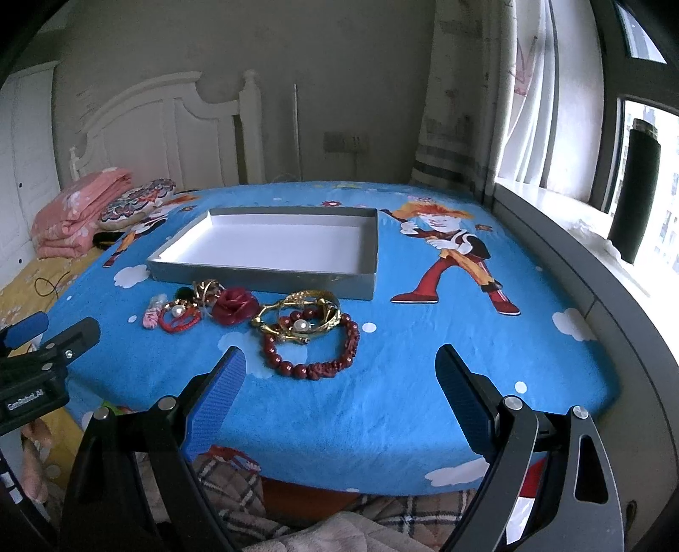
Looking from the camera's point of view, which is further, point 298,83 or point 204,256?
point 298,83

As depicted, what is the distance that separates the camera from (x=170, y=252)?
0.322m

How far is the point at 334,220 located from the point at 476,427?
0.364 m

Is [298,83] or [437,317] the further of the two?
[298,83]

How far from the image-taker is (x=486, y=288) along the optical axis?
28.2 cm

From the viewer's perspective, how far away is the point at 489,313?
24.7 centimetres

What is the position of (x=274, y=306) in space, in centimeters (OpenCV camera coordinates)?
(-6.6, 2.5, 25.2)

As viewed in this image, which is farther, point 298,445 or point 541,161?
point 541,161

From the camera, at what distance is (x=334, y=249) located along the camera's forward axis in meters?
0.347

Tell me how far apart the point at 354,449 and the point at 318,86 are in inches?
44.27

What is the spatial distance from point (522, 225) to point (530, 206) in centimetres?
4.4

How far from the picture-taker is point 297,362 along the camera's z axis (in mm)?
205

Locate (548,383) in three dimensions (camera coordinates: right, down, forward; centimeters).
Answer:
(18.6, 9.3, 16.8)

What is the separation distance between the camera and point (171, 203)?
556 mm

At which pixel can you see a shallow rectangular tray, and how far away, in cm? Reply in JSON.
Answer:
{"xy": [263, 278], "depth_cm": 26.4}

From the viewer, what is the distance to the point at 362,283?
9.96 inches

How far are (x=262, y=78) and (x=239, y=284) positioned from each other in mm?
1014

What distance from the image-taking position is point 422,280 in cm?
29.6

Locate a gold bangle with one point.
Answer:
(297, 321)
